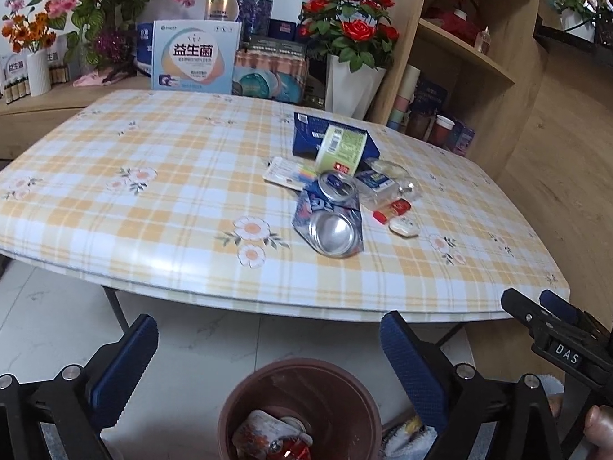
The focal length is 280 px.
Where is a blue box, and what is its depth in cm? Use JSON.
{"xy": [307, 134], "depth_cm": 43.2}
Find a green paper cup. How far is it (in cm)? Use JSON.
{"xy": [340, 149], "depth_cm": 34.1}
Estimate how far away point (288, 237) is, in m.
0.304
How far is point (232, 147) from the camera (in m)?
0.437
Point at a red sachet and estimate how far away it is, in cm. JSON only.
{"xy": [396, 208], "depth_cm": 36.9}
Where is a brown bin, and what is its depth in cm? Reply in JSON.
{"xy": [340, 404], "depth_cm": 45.1}
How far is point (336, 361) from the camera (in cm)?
70.2
